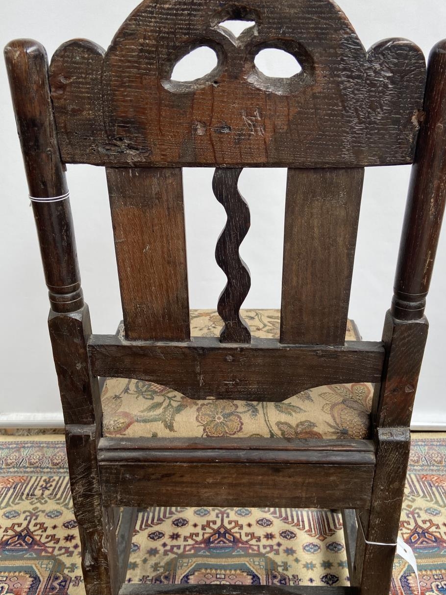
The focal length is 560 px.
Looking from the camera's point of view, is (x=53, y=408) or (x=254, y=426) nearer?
(x=254, y=426)

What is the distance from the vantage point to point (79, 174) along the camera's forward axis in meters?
1.68

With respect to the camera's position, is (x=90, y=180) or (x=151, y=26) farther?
(x=90, y=180)

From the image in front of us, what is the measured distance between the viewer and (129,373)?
94cm

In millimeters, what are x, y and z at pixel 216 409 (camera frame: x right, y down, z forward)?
(-13, 217, 1070)

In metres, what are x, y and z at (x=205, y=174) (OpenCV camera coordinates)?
(-0.05, -0.37, 1.69)

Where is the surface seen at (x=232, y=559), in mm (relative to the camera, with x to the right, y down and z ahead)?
(26, 721, 1511)

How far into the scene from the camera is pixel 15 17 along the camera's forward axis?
153cm

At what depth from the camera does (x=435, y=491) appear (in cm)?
173

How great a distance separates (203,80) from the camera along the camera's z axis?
29.7 inches

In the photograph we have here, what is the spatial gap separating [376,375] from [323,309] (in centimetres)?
15

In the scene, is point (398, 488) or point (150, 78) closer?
point (150, 78)

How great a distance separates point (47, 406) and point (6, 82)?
1.10m

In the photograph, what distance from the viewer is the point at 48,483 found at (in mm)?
1779

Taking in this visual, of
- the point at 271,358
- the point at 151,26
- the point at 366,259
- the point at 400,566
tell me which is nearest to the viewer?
the point at 151,26

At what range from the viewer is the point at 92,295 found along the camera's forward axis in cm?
187

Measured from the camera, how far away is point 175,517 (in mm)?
1664

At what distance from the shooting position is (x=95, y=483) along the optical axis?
102 centimetres

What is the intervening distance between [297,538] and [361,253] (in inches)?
35.0

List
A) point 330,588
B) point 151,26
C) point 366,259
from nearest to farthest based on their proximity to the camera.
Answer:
1. point 151,26
2. point 330,588
3. point 366,259

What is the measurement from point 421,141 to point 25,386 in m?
1.68

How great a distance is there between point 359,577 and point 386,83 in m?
0.96

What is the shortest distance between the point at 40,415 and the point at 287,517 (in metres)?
0.97
